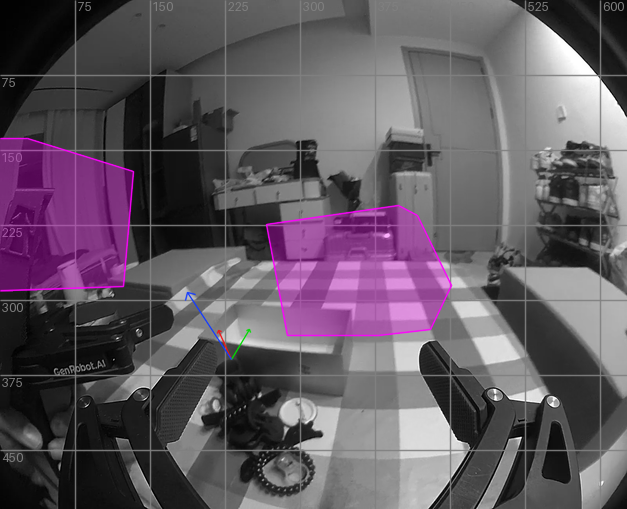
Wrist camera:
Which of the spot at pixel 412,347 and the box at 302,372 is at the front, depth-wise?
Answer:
the box at 302,372
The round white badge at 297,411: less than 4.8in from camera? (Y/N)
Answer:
N
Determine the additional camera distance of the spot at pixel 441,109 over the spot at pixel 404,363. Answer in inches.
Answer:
54.2in
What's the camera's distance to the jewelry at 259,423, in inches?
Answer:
7.3in
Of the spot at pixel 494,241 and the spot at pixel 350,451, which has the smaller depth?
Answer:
the spot at pixel 350,451
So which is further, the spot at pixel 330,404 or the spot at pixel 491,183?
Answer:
the spot at pixel 491,183
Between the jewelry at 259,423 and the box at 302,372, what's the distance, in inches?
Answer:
3.0in
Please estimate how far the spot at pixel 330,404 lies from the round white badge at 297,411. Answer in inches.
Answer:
1.5in
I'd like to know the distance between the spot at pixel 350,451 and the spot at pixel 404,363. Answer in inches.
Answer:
5.7in
